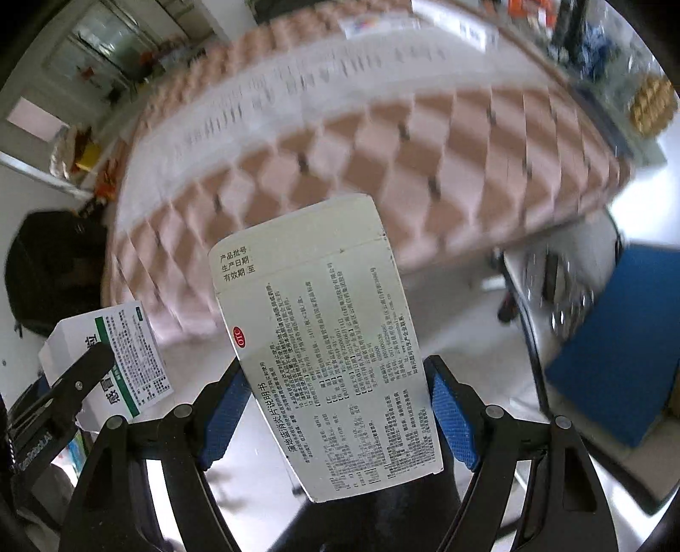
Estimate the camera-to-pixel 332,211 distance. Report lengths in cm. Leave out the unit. 11
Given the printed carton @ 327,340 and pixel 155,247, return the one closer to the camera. printed carton @ 327,340
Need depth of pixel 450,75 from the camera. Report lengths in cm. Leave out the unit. 25
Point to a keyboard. not in this picture
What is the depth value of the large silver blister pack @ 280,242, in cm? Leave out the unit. no large silver blister pack in this image
